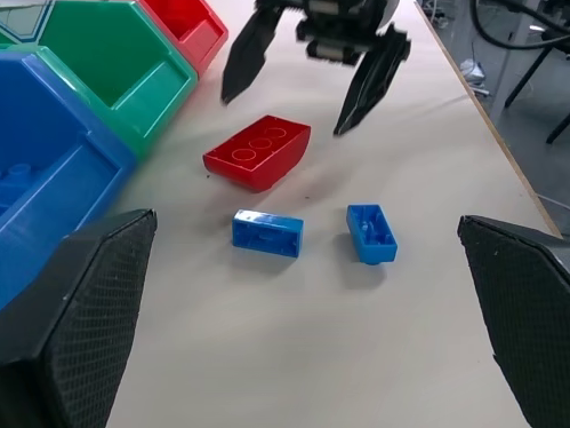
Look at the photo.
Out of the surface at <217, 173> and the surface at <272, 238>, which one is the farther away? -> surface at <217, 173>
depth from camera for the surface at <125, 279>
In cm, please. -> 8.0
At what distance from the camera does the surface at <548, 326> appear (cm)? -> 7.1
How far does the surface at <359, 98> sit from the surface at <125, 279> (cm)? -> 20.4
